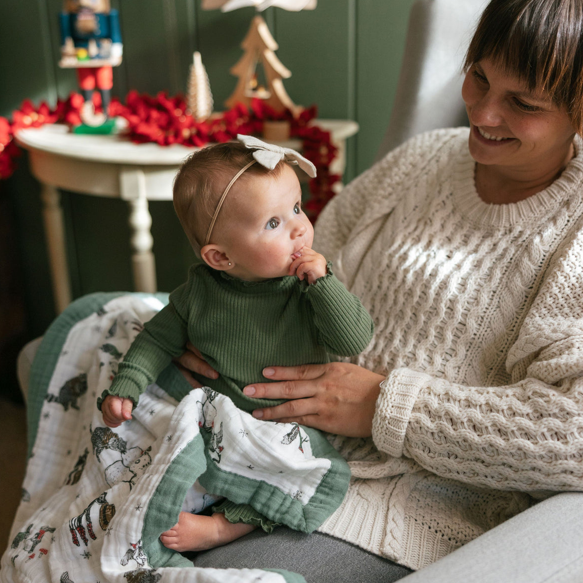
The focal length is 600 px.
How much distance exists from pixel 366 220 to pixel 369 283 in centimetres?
14

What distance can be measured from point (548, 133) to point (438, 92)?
21.0 inches

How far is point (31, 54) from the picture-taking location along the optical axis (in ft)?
7.16

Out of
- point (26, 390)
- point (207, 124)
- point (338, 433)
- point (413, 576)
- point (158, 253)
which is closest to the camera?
point (413, 576)

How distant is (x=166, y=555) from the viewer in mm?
848

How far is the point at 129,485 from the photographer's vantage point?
882 mm

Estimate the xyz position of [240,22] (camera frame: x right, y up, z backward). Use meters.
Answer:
(-0.16, 0.86, -1.92)

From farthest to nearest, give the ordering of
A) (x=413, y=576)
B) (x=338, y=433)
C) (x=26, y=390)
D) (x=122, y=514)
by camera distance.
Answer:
1. (x=26, y=390)
2. (x=338, y=433)
3. (x=122, y=514)
4. (x=413, y=576)

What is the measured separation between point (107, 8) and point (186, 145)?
0.55 metres

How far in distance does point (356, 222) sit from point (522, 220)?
14.4 inches

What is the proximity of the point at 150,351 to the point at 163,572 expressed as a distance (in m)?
0.36

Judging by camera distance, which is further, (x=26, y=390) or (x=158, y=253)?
(x=158, y=253)

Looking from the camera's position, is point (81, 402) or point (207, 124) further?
point (207, 124)

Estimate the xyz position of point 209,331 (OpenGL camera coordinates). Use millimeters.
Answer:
(-132, -65, -974)

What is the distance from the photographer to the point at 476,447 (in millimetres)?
851

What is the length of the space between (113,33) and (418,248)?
4.11ft

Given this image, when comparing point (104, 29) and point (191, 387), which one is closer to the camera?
point (191, 387)

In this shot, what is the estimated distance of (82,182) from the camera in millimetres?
1659

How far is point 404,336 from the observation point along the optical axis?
41.7 inches

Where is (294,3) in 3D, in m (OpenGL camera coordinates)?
(0.01, 0.82, -1.70)

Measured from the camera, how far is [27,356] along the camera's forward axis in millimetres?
1332

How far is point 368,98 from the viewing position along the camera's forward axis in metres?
1.90

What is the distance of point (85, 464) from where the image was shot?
3.32 ft
